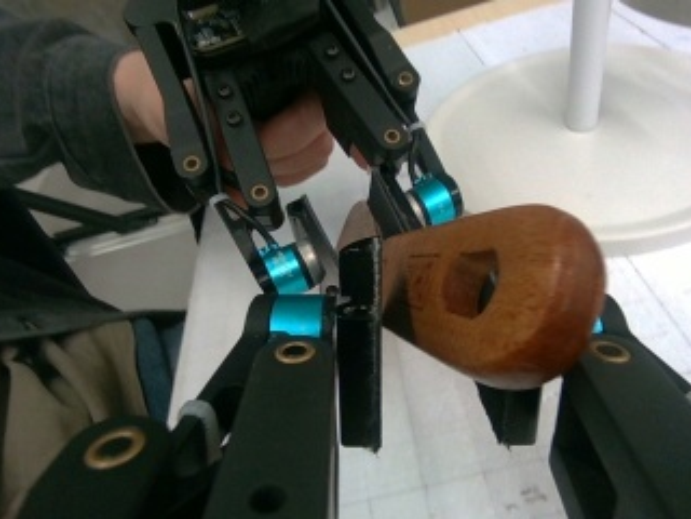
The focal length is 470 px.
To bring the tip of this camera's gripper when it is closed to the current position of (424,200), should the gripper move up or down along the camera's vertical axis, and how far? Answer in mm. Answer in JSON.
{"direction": "up", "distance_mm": 25}

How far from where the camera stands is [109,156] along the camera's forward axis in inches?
11.28

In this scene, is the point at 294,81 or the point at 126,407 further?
the point at 126,407

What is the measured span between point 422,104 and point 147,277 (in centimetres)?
120.2

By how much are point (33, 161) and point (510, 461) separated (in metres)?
0.343

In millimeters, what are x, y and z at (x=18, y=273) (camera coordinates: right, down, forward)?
(-294, 13, 439)

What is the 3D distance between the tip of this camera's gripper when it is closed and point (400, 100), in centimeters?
7.7

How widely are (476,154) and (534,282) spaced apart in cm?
25.8

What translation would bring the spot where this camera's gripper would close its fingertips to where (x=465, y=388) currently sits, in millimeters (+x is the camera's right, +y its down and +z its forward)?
(39, 52, 98)

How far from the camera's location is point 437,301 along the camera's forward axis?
80 millimetres

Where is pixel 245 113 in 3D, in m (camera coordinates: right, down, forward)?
(-0.033, -0.049, 0.158)

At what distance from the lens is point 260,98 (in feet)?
0.602

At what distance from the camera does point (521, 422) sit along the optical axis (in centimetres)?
8.0

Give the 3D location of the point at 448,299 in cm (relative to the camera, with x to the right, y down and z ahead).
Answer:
(1.7, 0.7, 7.9)

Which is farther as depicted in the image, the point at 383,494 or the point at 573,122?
the point at 573,122

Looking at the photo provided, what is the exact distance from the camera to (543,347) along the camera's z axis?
0.060 meters

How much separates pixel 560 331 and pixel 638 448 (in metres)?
0.016

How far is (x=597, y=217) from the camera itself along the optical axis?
23.9 centimetres

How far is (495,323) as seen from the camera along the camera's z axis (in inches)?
2.58

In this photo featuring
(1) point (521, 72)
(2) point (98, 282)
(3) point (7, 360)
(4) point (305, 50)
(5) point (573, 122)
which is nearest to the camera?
(4) point (305, 50)

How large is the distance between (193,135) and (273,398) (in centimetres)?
11.8

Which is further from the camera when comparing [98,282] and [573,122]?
[98,282]

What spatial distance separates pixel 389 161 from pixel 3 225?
0.447 metres

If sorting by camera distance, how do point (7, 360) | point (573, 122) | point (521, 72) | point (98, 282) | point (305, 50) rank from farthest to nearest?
point (98, 282) > point (521, 72) > point (7, 360) > point (573, 122) > point (305, 50)

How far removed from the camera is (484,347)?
0.219 feet

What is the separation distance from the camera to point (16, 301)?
1.369 ft

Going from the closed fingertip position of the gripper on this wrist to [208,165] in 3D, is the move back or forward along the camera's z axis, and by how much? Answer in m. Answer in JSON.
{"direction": "forward", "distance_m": 0.041}
